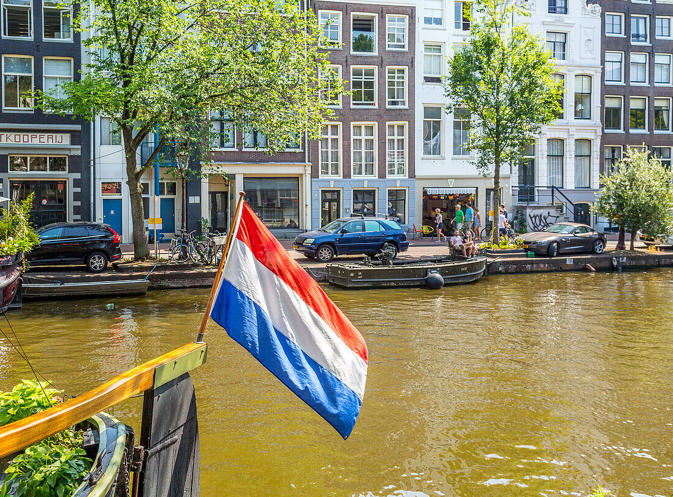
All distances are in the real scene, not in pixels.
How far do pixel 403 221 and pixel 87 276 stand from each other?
68.3ft

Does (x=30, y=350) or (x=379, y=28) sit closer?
(x=30, y=350)

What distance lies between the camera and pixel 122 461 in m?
3.29

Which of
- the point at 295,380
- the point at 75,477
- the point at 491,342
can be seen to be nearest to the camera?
the point at 75,477

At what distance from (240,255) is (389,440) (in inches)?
155

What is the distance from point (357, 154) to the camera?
3347 centimetres

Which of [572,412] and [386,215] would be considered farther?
[386,215]

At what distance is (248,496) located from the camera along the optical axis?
5.55 meters

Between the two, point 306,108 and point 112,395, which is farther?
point 306,108

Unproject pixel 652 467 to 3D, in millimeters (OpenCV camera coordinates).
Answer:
(3262, 2257, 6087)

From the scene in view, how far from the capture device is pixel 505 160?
25.4 m

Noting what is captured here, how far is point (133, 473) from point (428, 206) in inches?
1255

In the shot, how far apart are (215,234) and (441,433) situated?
16.9 meters

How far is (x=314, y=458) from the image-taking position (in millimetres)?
6382

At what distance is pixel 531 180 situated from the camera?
36402 millimetres

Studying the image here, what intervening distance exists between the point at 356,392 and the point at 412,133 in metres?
31.4

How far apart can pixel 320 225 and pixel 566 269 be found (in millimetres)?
13986

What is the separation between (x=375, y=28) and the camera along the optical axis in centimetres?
3335

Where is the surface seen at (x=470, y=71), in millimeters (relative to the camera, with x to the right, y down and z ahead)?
(5747, -7627, 25360)

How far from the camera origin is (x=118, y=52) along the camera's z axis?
58.6ft

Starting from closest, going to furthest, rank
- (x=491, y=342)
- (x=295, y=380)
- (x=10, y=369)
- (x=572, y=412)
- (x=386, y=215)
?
(x=295, y=380), (x=572, y=412), (x=10, y=369), (x=491, y=342), (x=386, y=215)

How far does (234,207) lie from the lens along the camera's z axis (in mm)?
32442

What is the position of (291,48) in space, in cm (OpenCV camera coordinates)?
(-140, -622, 1832)
